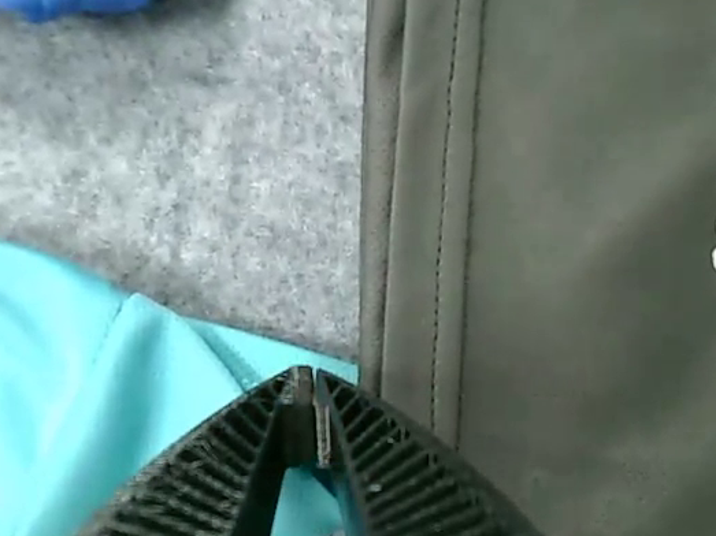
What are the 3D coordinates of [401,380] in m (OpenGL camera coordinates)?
(0.009, -0.023, -0.129)

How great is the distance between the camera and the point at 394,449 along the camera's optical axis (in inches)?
3.87

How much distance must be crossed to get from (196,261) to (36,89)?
0.055m

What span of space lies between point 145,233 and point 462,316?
7.2 centimetres

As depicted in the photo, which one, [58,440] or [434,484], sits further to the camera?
[58,440]

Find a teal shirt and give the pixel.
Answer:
(41,387)

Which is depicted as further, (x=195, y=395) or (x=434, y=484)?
(x=195, y=395)

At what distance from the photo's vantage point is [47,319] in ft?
0.402

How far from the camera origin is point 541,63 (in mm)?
134

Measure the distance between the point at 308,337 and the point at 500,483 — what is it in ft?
0.164

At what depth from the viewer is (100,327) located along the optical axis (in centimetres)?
12.1

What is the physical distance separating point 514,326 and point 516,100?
0.156ft

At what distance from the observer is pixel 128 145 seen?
14.0 cm

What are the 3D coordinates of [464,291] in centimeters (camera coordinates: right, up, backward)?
(2.2, -0.5, -13.1)

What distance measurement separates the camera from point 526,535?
8.1 cm

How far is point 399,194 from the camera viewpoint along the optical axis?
0.433 ft

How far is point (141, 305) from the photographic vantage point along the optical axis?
0.401 feet
